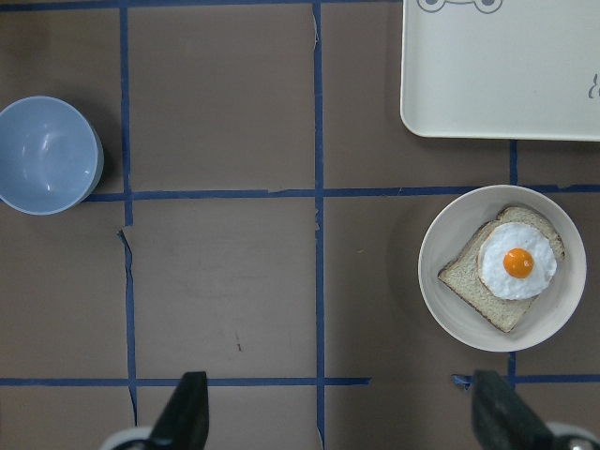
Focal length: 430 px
Compute the depth of point 302,218 in camera coordinates.
a. 54.2 centimeters b. 94.9 centimeters c. 31.0 centimeters d. 17.7 centimeters
=> a
How far does point 414,365 lie from the point of view of this shot?
a. 54.6 centimeters b. 99.0 centimeters c. 30.1 centimeters d. 179.7 centimeters
=> a
Distance from point 519,16 to point 107,232?
a. 37.2 centimeters b. 57.4 centimeters
=> b
